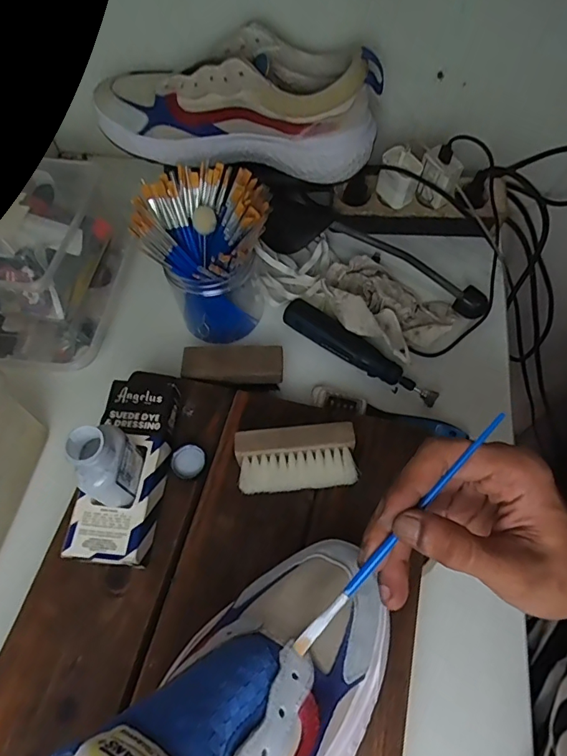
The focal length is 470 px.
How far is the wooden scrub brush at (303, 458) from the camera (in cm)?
37.3
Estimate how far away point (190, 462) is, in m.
0.385
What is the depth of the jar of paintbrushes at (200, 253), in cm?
45.8
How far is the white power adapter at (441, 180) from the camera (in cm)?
49.9
